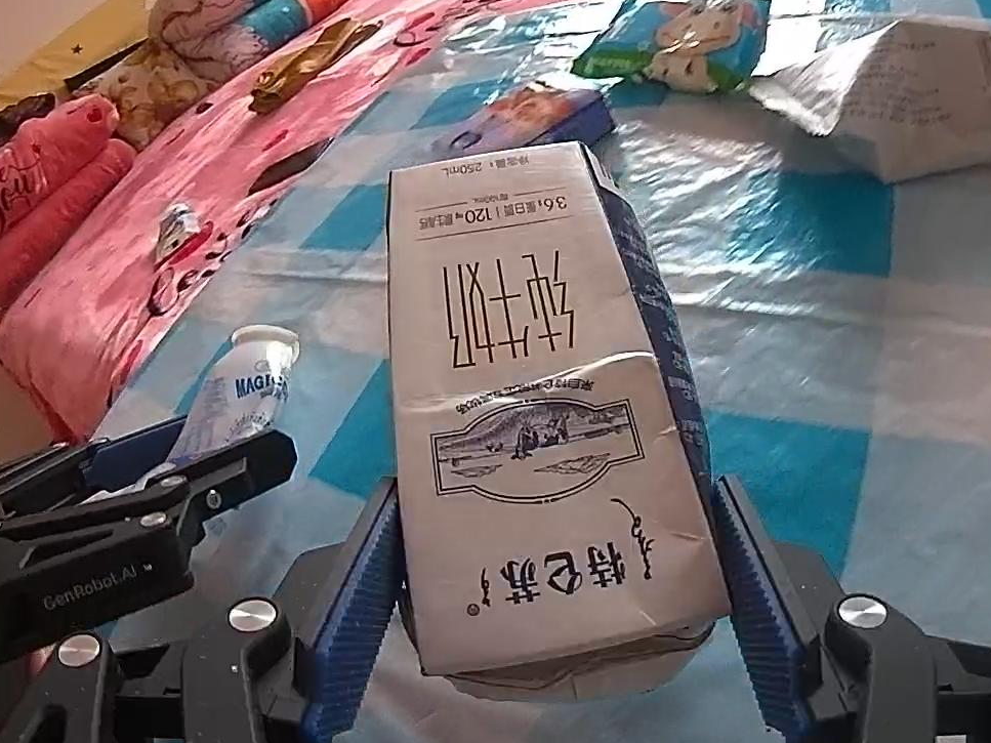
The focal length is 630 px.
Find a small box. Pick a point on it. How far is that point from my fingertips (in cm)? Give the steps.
Where the fingertips would meet: at (572, 506), depth ≈ 12.9 cm
Small box: at (552, 451), depth ≈ 10.9 cm
Ahead = object depth - fingertip depth = 10.9 - 12.9 = -2.0 cm
Right of the fingertips ≈ -0.4 cm
Down from the fingertips ≈ -1.6 cm
Straight-line distance = √(ahead² + right² + down²) = √((-2.0)² + (-0.4)² + (-1.6)²) = 2.6 cm
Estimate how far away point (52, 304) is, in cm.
93.2
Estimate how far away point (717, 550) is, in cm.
9.8
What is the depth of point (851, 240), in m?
0.19
